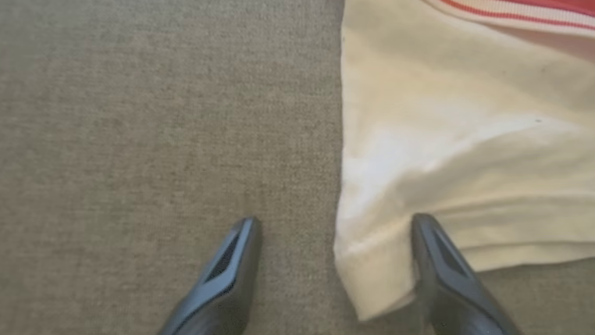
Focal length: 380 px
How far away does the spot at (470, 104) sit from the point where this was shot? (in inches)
It's 4.8 inches away.
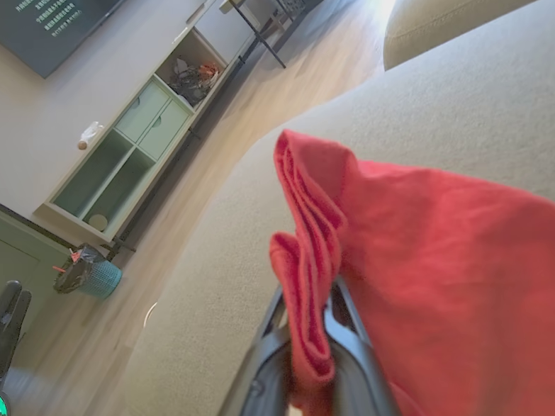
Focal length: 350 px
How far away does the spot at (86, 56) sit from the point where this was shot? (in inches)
It's 97.5 inches away.
